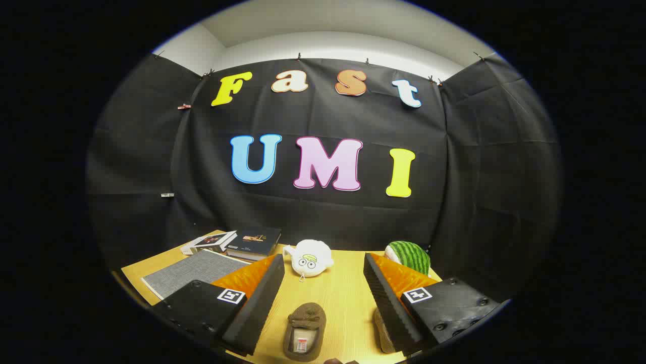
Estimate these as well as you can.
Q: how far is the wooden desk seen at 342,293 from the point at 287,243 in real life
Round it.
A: Approx. 57 centimetres
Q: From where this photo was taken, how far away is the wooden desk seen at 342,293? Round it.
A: Approx. 44 centimetres
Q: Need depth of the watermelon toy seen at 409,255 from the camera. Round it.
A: Approx. 48 centimetres
